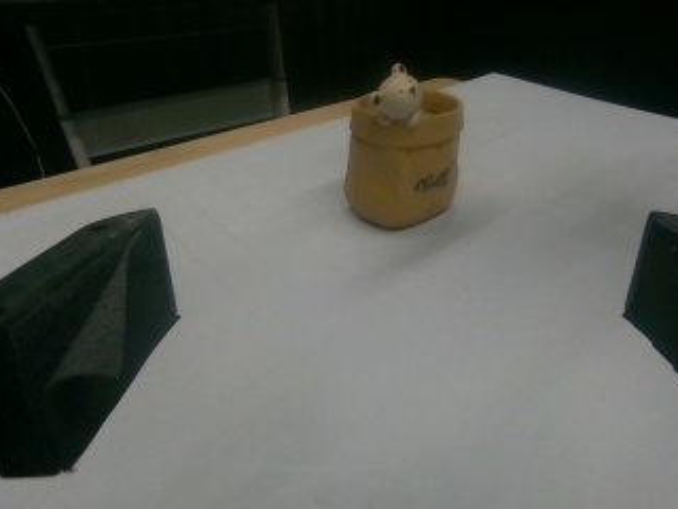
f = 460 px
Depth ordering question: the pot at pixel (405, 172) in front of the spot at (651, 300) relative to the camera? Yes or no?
no
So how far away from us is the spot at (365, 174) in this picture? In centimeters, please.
roughly 36.2 centimeters
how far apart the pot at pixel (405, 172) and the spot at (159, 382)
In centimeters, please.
roughly 22.0 centimeters
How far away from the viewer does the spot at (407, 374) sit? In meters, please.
roughly 0.246 meters
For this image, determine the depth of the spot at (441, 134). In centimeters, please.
roughly 34.7 centimeters
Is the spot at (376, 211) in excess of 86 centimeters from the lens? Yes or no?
no
